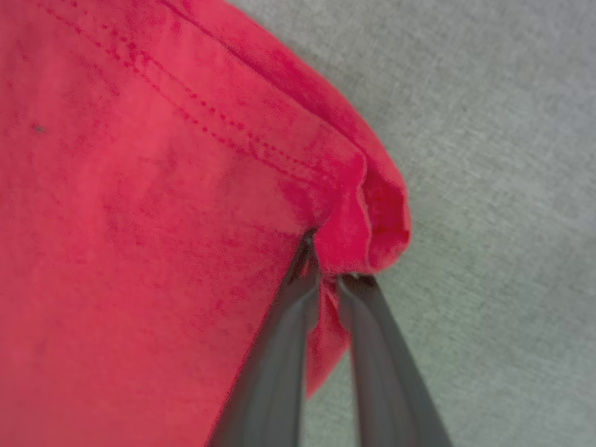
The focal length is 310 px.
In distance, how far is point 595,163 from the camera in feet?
0.306

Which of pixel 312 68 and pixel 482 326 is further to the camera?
pixel 482 326

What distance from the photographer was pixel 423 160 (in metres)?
0.090

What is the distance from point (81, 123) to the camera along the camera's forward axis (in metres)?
0.091

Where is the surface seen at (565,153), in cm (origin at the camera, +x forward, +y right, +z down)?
(9.2, 8.8, -2.3)

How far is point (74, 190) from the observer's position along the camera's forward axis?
3.72 inches

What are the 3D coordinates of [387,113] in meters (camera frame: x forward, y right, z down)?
(0.087, 0.026, -0.032)

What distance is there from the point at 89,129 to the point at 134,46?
0.027 meters

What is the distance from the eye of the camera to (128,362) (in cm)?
10.3

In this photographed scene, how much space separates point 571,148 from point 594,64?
27 millimetres

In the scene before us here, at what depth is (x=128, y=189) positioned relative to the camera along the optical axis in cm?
9.3

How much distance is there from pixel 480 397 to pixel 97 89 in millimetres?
170

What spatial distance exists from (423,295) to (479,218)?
0.104 feet

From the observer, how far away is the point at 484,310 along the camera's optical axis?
4.11 inches

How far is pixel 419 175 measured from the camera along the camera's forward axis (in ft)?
0.299

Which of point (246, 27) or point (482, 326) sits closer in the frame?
point (246, 27)

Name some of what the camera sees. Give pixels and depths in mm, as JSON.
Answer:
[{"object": "garment", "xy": [112, 218], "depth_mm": 95}]
